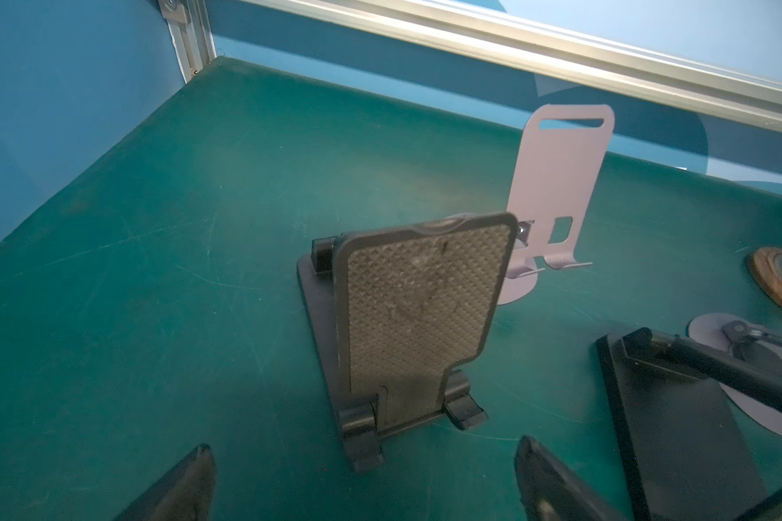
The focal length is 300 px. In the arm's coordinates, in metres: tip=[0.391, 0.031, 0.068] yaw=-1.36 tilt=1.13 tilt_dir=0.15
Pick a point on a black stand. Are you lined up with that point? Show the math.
Black stand: pixel (361, 438)
Spot straight below the gripper: (343, 480)
Gap right in the picture ~ 0.007 m
Gap up in the picture ~ 0.013 m
Picture right, in the arm's axes = (cos(yaw), sin(yaw)) = (cos(-1.36), sin(-1.36)) = (0.209, -0.978)
Picture up, in the arm's axes = (-sin(yaw), cos(yaw)) = (0.978, 0.209)
Move = gap right * picture right + gap up * picture up = 0.007 * (0.209, -0.978) + 0.013 * (0.978, 0.209) = (0.014, -0.004) m
New position = tip + move = (0.391, 0.031) + (0.014, -0.004) = (0.405, 0.027) m
Length of the move = sqrt(0.014**2 + (-0.004)**2) = 0.015 m
Lined up (within 0.02 m)? 0.015 < 0.02, so yes
